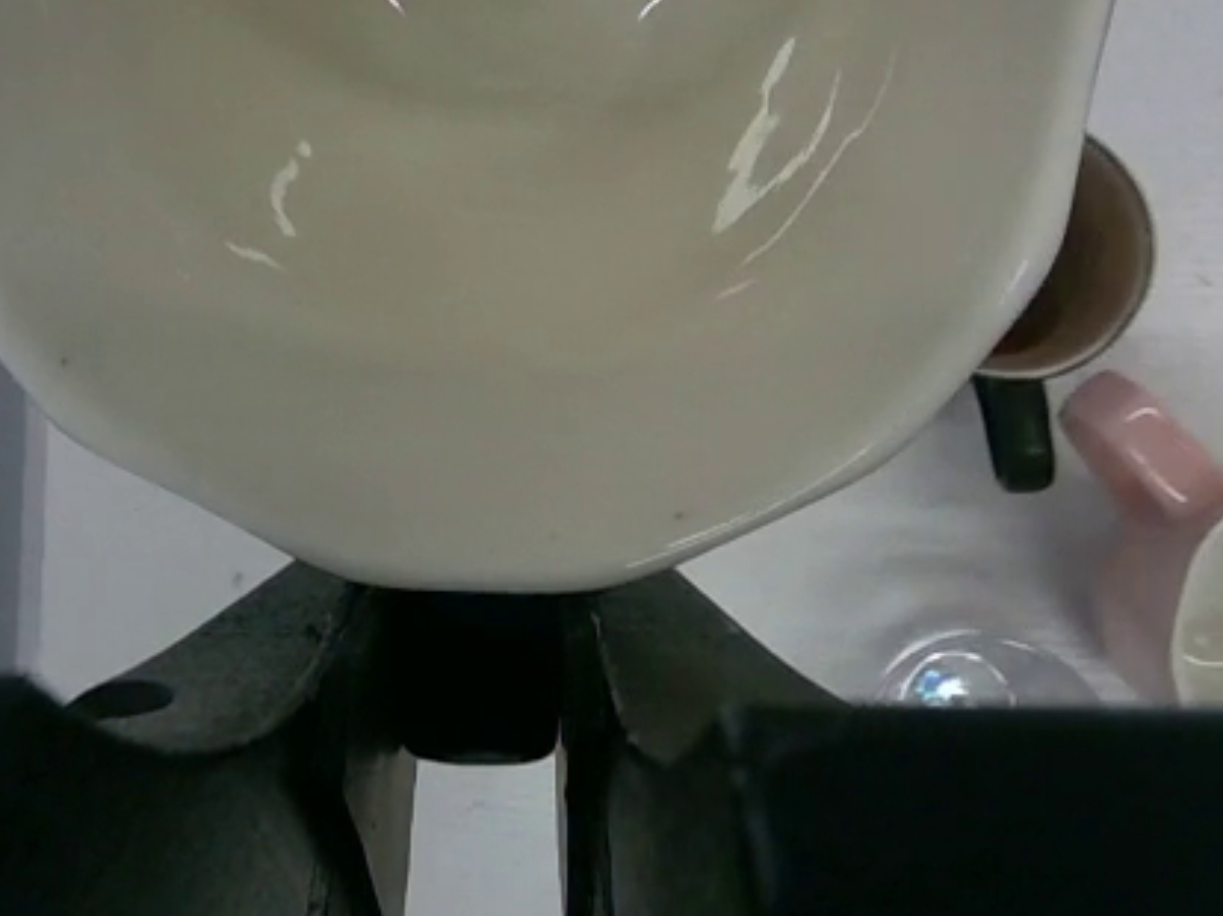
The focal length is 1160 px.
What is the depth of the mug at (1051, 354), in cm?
29.5
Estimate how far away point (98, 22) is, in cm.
9.2
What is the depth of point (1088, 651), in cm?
35.4
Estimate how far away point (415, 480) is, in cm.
9.1
